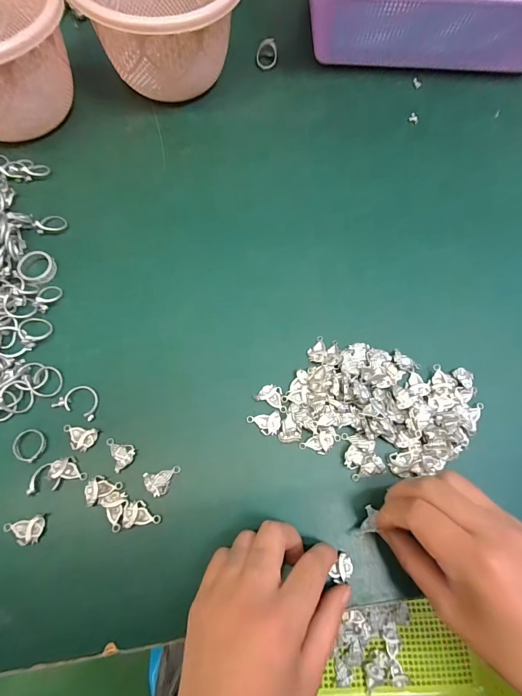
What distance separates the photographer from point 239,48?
0.39 metres

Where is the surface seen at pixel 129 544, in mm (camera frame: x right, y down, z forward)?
(-81, 121, 217)

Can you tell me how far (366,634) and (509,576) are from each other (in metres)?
0.20

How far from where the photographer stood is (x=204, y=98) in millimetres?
369

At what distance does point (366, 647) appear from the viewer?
295mm

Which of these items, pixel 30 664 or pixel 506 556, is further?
pixel 30 664

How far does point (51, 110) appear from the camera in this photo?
0.33 metres

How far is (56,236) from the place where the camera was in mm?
302

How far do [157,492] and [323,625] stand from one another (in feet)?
0.40

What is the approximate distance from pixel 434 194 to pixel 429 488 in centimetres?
27.5

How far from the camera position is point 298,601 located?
0.17m

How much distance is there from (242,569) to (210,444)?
3.20 inches

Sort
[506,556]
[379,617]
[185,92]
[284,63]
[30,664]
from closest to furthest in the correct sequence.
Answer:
[506,556]
[30,664]
[379,617]
[185,92]
[284,63]

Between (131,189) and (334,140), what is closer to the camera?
(131,189)

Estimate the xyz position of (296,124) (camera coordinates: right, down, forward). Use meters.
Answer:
(0.037, -0.236, 0.370)

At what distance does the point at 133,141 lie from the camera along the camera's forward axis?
35.0 centimetres

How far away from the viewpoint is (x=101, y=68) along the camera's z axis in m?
0.37

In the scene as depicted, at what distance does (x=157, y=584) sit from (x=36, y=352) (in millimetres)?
180

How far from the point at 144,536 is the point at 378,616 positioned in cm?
22.2

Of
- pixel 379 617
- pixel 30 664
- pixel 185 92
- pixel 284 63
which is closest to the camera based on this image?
pixel 30 664

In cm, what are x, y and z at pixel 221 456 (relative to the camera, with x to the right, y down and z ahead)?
(-2.7, 7.5, 24.2)

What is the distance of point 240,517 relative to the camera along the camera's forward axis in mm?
229

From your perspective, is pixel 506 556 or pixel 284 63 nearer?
pixel 506 556
